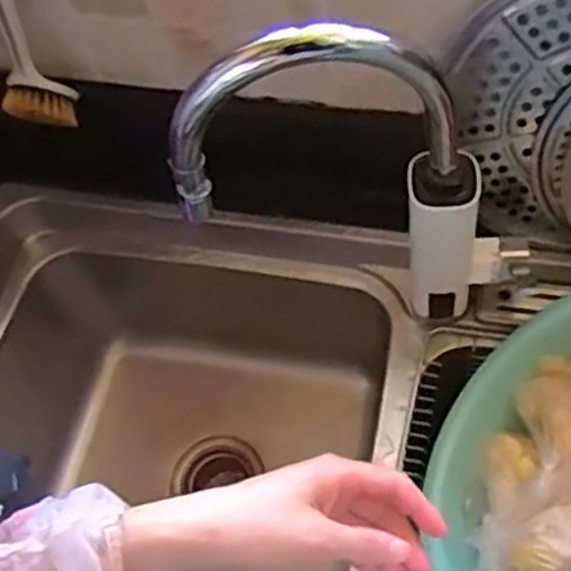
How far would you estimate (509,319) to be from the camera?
777 mm

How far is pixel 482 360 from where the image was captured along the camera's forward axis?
77.9cm

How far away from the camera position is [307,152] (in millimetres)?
795

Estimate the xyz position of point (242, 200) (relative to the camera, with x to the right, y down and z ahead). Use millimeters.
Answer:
(-37, -81, 834)

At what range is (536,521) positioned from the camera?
0.641m

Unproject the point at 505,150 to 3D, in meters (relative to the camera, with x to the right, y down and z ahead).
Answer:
(0.202, -0.121, 0.719)

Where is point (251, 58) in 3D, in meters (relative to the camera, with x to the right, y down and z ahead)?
(-0.016, -0.131, 0.502)

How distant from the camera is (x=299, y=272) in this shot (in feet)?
2.852

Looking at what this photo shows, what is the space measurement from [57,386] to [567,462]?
620 mm

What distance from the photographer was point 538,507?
25.62 inches

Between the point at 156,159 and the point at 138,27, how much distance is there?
0.513 ft

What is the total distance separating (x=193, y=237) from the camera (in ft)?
2.905

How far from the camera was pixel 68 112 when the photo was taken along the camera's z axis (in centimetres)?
77.6

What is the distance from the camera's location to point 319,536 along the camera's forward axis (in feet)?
1.427
